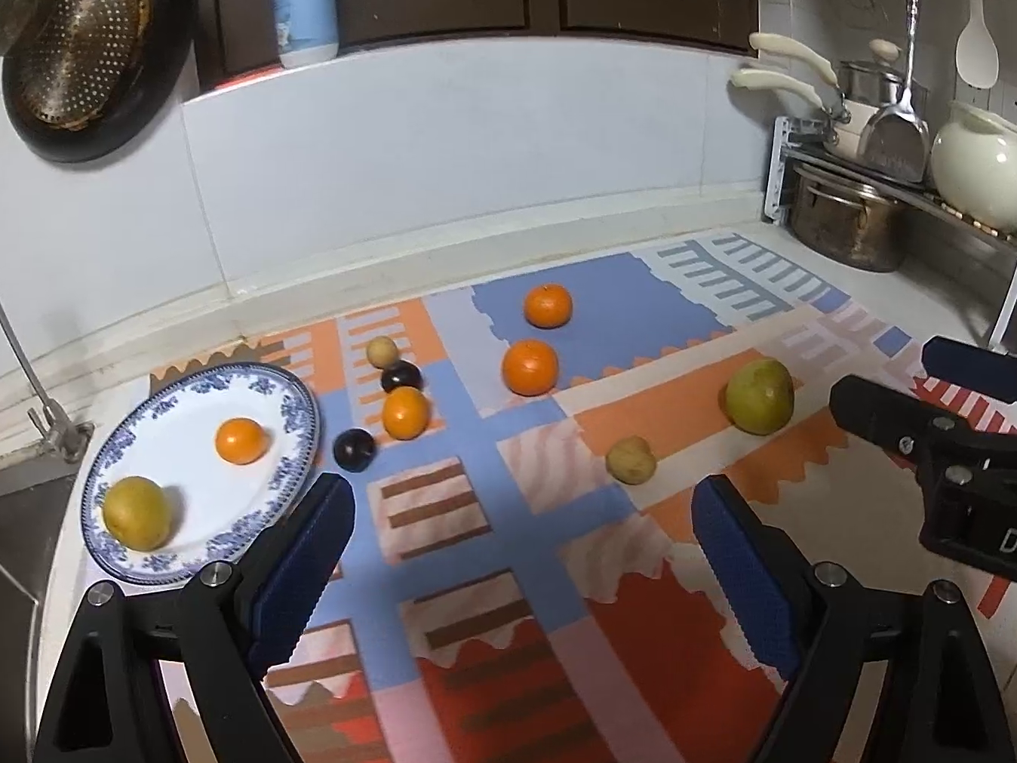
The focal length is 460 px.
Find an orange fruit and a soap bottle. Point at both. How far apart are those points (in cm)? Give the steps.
Orange fruit: at (530, 362), depth: about 31.6 cm
Soap bottle: at (303, 46), depth: about 31.7 cm
Offset in the image plane: about 34.8 cm
Depth offset = 31.7 - 31.6 = 0.1 cm
Distance = sqrt(offset in the image plane^2 + depth offset^2) = sqrt(34.8^2 + 0.1^2) = 34.8 cm
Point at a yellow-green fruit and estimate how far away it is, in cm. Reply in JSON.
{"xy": [756, 400], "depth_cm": 26.3}
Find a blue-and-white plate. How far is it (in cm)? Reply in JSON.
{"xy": [224, 506], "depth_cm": 24.4}
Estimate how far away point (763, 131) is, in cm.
56.0
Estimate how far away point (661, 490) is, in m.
0.254
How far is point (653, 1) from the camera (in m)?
0.460
